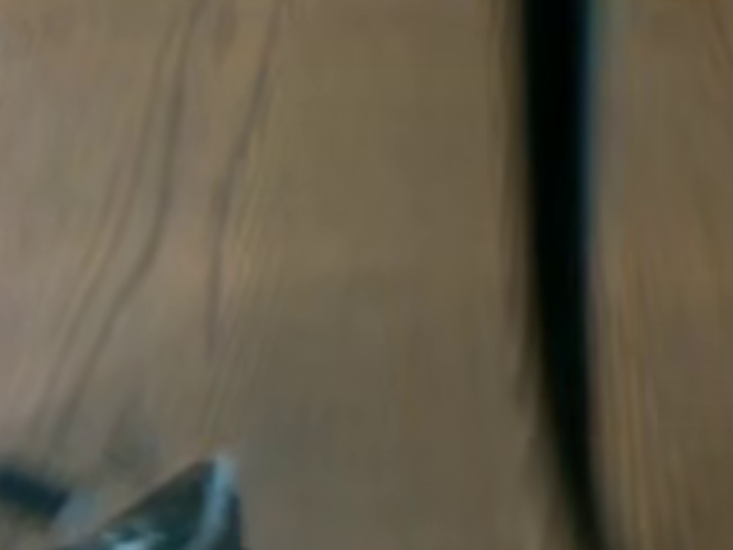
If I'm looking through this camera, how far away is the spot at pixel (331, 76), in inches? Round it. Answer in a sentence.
Looking through the camera, the spot at pixel (331, 76) is about 31 inches away.
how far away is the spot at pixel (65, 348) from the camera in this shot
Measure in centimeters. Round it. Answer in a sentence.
The range from the camera to the spot at pixel (65, 348) is 62 centimeters.
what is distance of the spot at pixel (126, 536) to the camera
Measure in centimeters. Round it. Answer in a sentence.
The spot at pixel (126, 536) lies at roughly 8 centimeters from the camera.
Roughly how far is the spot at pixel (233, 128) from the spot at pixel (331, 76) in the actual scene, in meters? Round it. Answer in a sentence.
The spot at pixel (331, 76) lies at a distance from the spot at pixel (233, 128) of about 0.10 meters.
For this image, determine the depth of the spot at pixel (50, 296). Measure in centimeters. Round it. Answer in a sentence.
From the lens, the spot at pixel (50, 296) is about 64 centimeters away.
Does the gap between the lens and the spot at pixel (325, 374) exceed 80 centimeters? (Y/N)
N
